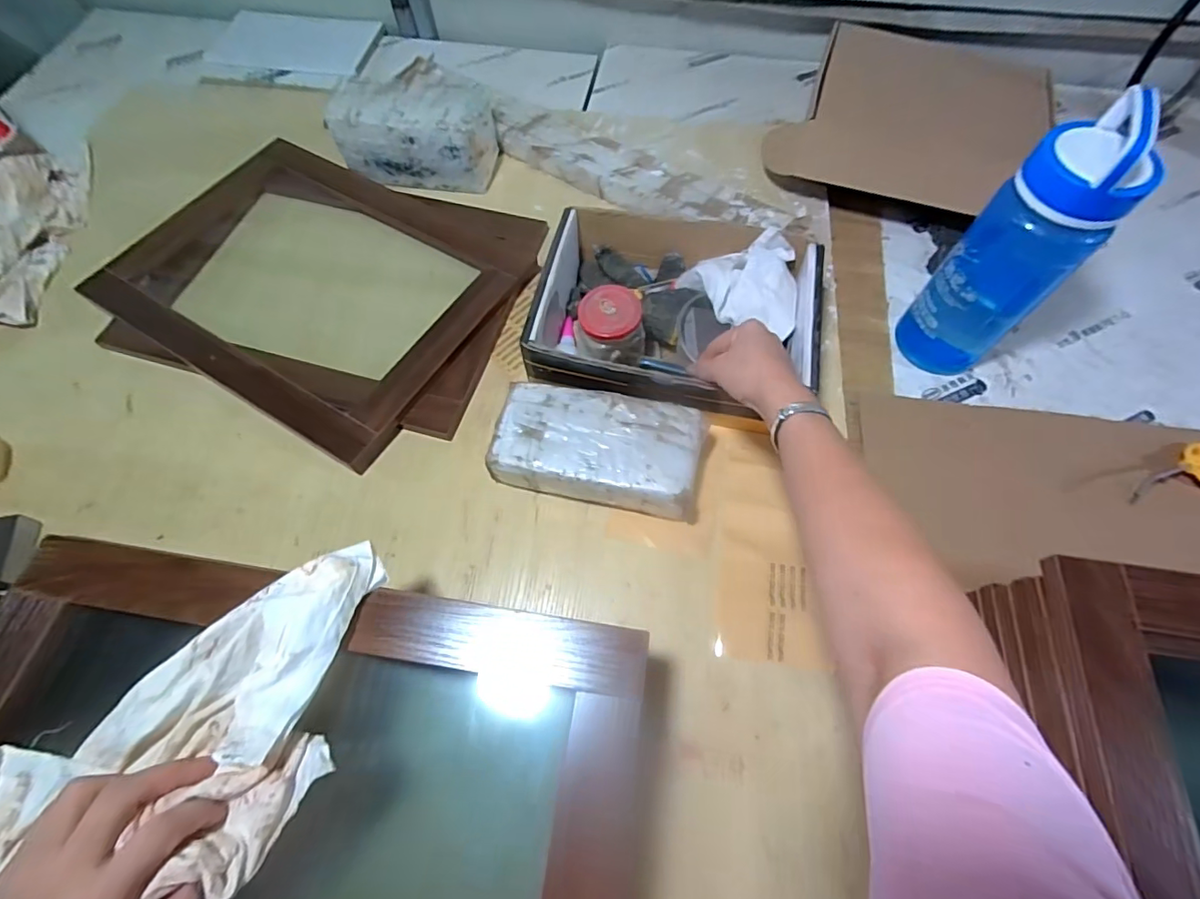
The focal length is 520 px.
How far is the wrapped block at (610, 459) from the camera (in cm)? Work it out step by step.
Edge pixels: (496, 424), (700, 468)
Actual size: about 22.0 cm
Size in the image = sqrt((700 - 496)^2 + (468 - 424)^2) = 209 px
Depth = focal length * actual size / size in the image = 520 * 22.0 / 209 = 54.7 cm
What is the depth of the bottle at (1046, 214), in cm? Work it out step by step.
Edge pixels: (1159, 94), (911, 363)
Actual size: about 37.7 cm
Size in the image = sqrt((1159 - 911)^2 + (363 - 94)^2) = 366 px
Depth = focal length * actual size / size in the image = 520 * 37.7 / 366 = 53.6 cm
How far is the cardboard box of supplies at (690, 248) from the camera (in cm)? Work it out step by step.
Edge pixels: (535, 292), (821, 332)
Actual size: about 33.5 cm
Size in the image = sqrt((821 - 535)^2 + (332 - 292)^2) = 289 px
Depth = focal length * actual size / size in the image = 520 * 33.5 / 289 = 60.3 cm
